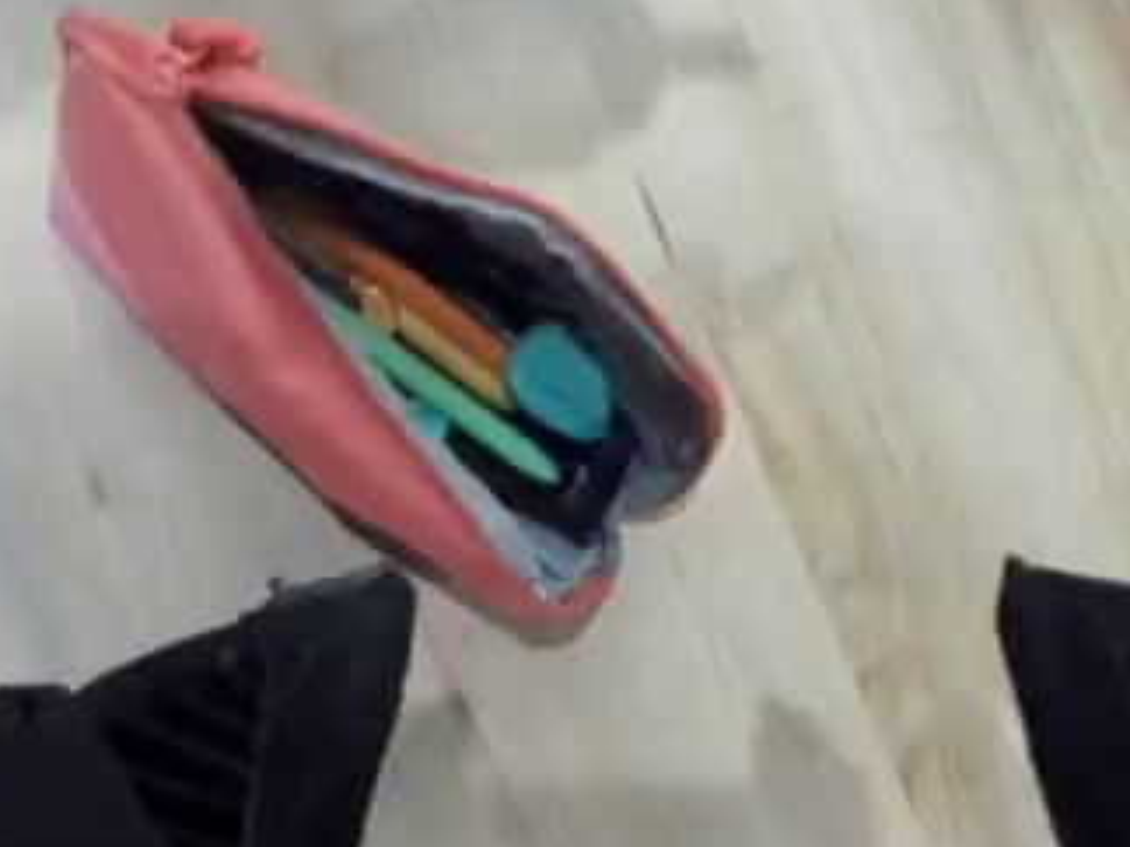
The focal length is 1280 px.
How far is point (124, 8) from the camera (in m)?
0.430
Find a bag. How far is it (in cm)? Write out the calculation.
Pixel: (141, 204)
Endpoints: (59, 59), (645, 520)
Apparent size = √((645 - 59)² + (520 - 59)²) = 746 px
Actual size ≈ 22.0 cm
Distance = focal length · actual size / apparent size = 1280 · 22.0 / 746 = 37.7 cm
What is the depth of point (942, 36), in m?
0.505
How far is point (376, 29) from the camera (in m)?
0.450
